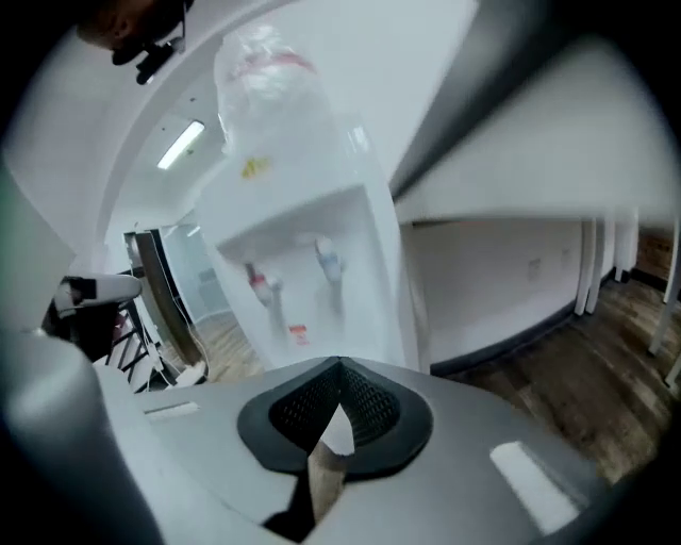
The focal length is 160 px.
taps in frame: Yes.
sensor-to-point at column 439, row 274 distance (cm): 46
